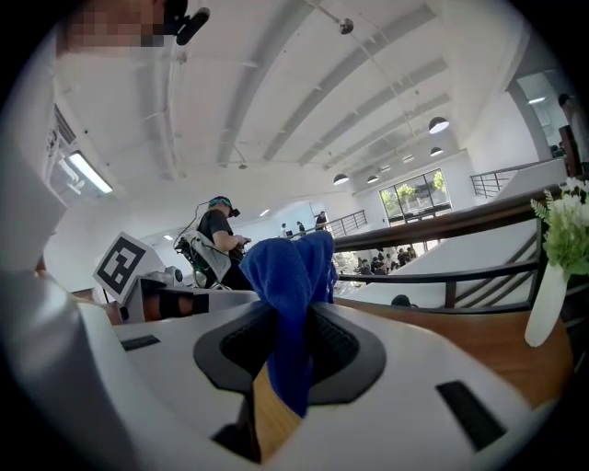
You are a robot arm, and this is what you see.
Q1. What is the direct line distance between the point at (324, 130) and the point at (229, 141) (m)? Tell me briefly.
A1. It's about 2.62 metres.

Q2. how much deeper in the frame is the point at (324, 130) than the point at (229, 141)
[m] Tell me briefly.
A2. That's about 0.80 metres.

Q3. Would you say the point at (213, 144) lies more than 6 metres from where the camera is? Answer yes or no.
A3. no

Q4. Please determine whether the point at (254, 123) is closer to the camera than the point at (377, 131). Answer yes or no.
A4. yes

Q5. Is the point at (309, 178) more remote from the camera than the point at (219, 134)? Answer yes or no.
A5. yes

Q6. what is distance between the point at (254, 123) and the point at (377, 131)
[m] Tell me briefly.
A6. About 3.84 metres.

